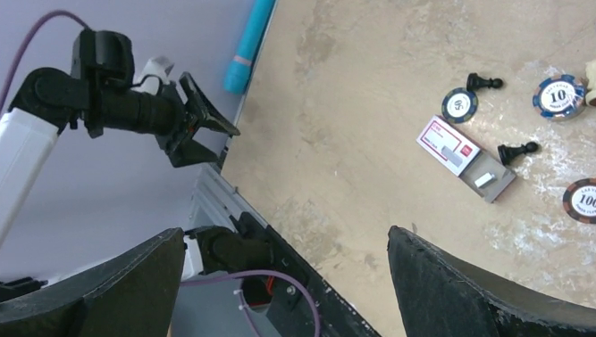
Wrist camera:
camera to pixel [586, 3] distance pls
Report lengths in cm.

36.1

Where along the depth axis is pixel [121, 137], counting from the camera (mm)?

713

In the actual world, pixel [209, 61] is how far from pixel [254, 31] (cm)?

10.3

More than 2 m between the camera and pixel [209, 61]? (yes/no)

No

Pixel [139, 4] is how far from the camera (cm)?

63.8

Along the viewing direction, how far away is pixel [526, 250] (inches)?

14.6

